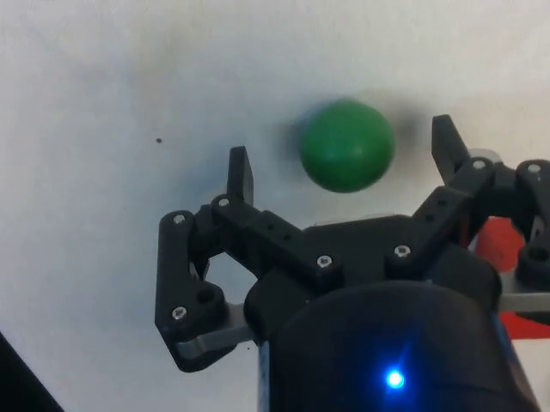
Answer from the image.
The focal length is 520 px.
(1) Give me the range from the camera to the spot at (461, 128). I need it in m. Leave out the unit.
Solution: 0.263
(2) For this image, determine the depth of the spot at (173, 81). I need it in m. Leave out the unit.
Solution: 0.251
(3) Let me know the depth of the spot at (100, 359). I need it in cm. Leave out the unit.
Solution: 40.3
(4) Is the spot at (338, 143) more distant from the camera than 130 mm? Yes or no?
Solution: yes
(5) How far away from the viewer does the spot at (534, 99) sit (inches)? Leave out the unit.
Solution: 9.9
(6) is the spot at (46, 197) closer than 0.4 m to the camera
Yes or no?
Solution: yes
